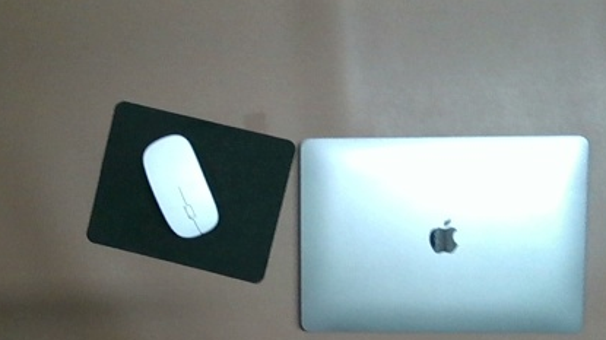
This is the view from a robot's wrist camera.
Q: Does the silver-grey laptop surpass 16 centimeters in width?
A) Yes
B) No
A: A) Yes
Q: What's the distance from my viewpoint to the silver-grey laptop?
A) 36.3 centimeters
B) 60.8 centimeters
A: B) 60.8 centimeters
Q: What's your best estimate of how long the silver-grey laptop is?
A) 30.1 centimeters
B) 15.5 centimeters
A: A) 30.1 centimeters
